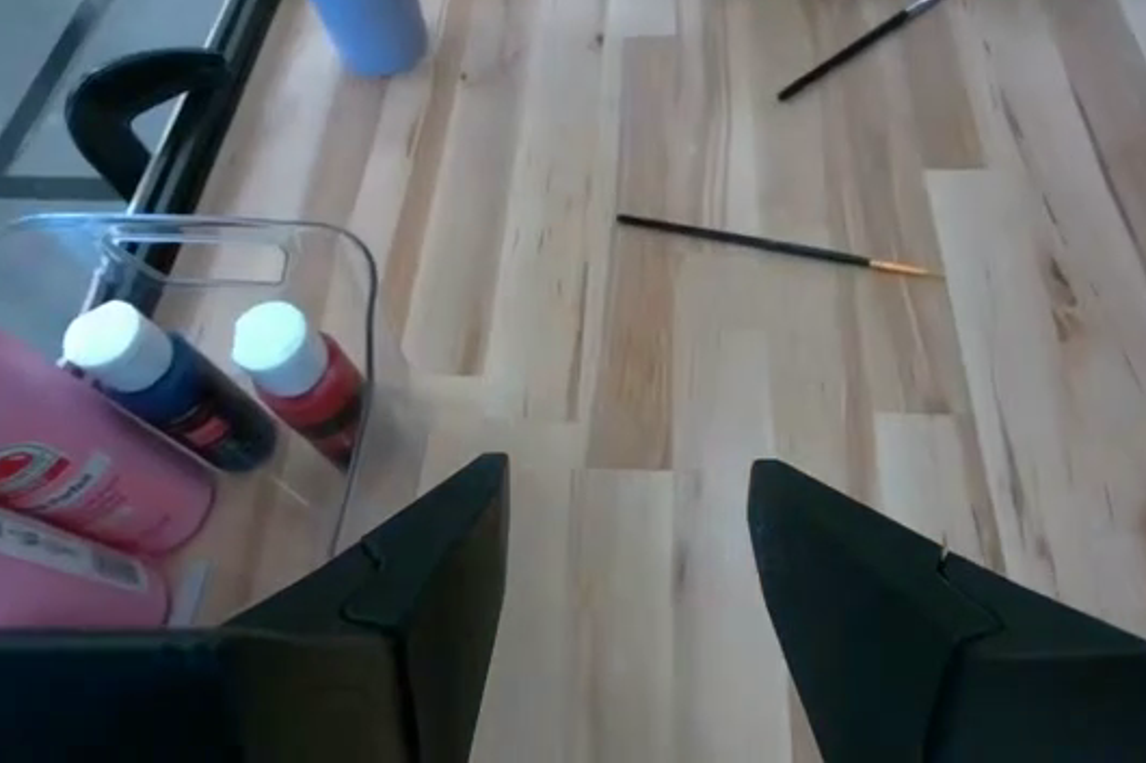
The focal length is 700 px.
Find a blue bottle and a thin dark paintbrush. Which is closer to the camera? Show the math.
Blue bottle: pixel (152, 372), depth: about 25.2 cm
Thin dark paintbrush: pixel (844, 52), depth: about 41.2 cm
Depths: 25.2 < 41.2
Answer: blue bottle
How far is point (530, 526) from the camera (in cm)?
30.1
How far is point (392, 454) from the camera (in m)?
0.32
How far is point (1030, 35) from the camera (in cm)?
41.1
